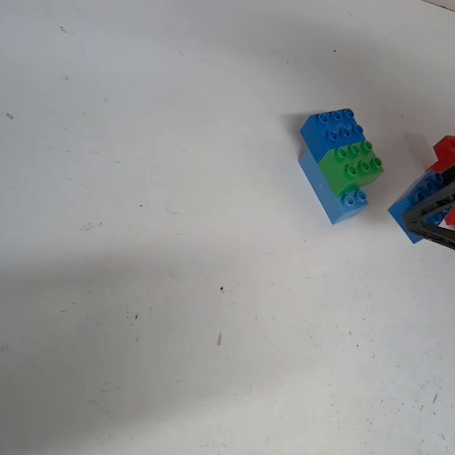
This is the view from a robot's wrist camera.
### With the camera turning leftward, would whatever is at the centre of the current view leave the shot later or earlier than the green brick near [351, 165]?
later

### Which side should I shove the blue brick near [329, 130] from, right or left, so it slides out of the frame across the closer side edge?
left

